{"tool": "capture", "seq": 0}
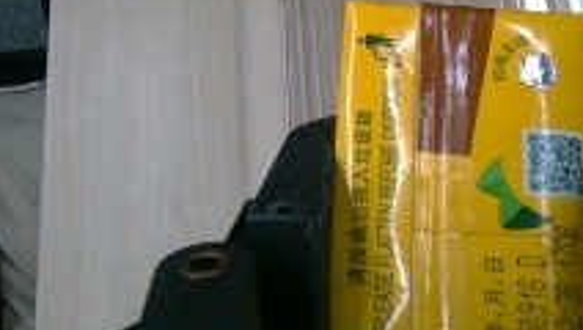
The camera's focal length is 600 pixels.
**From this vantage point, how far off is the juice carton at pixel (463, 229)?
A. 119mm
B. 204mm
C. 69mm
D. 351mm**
C

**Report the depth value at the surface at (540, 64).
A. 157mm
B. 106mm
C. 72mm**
C

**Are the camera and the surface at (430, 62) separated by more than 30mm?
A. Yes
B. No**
A

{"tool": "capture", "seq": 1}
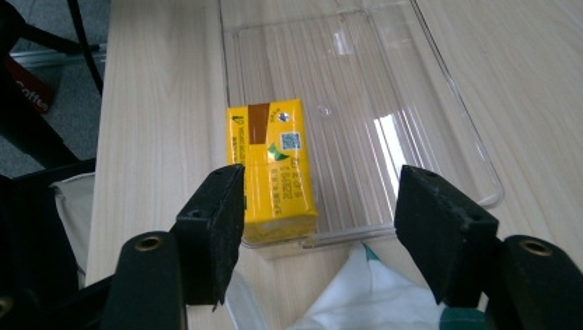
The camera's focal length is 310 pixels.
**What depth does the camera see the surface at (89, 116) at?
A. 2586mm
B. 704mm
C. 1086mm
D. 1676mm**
C

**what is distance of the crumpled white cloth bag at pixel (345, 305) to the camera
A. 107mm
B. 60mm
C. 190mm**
C

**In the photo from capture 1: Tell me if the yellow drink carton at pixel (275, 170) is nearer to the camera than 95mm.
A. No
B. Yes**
A

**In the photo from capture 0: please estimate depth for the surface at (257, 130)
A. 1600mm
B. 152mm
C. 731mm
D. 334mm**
D

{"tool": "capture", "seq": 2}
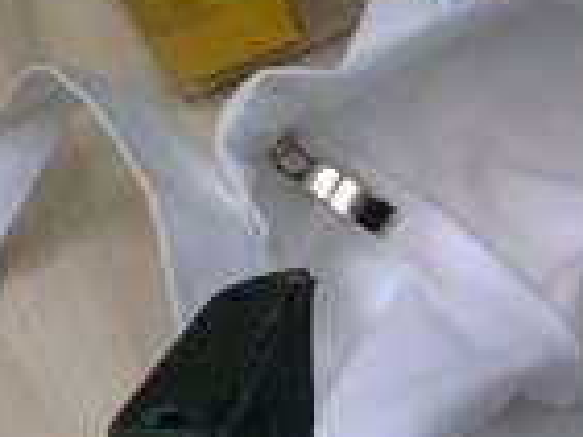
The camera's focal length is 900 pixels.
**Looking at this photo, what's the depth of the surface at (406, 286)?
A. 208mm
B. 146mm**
A

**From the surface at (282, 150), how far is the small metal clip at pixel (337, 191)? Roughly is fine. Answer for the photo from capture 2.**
16mm

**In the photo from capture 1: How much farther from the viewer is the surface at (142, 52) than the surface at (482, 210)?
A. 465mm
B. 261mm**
B

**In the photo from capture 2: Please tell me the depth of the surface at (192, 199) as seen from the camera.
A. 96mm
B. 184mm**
B

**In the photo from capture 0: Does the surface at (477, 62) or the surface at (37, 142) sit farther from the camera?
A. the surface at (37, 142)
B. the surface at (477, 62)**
A

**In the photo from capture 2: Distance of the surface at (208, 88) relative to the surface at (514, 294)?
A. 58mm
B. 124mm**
B

